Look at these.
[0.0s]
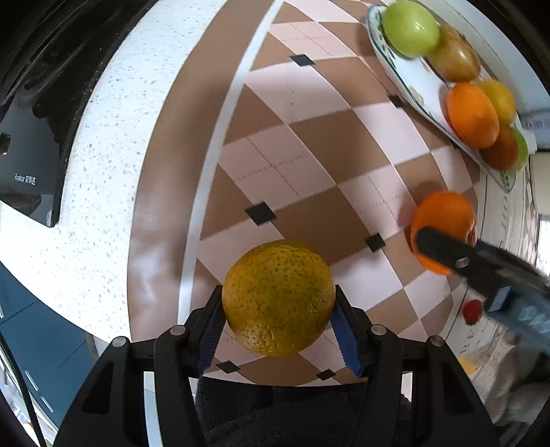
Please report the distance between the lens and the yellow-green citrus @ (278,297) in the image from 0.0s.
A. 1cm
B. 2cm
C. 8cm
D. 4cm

C

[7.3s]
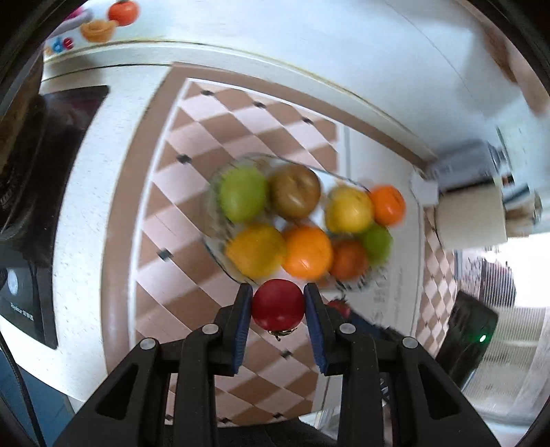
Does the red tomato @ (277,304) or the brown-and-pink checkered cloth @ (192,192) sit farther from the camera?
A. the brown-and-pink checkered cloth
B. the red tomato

A

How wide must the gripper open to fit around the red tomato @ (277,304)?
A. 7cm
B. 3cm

B

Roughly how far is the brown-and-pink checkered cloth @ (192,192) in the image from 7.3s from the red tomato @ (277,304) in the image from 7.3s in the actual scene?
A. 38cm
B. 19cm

B

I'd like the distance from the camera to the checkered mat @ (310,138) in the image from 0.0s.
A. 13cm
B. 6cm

A

